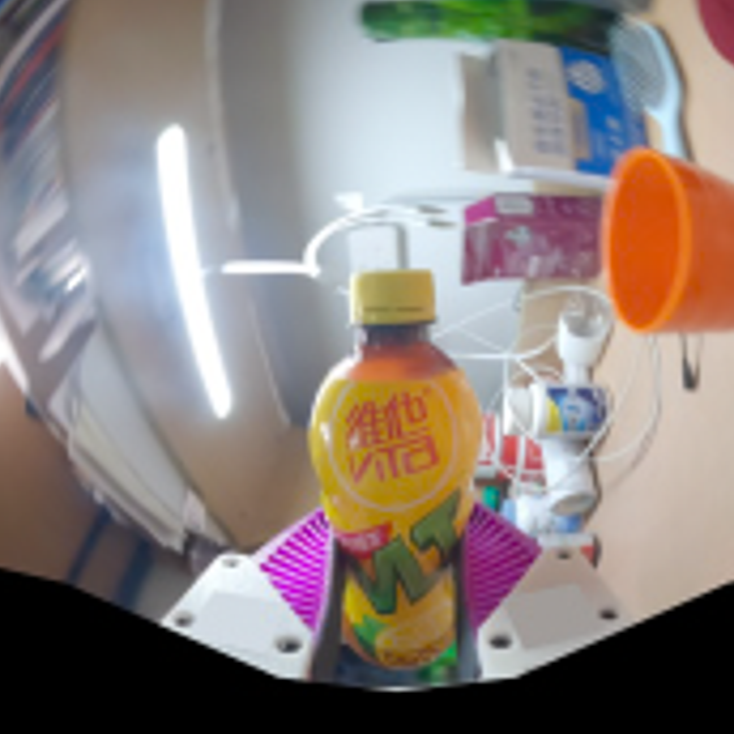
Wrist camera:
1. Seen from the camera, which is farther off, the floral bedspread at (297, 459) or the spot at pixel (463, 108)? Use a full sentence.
This image doesn't seem to have a floral bedspread in it.
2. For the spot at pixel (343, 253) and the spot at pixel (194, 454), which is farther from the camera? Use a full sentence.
Of the two, the spot at pixel (343, 253) and the spot at pixel (194, 454), the farther is the spot at pixel (343, 253).
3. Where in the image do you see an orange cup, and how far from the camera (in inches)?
(706, 245), 3.1 in
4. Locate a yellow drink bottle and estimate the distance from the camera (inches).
(399, 475), 3.5 in
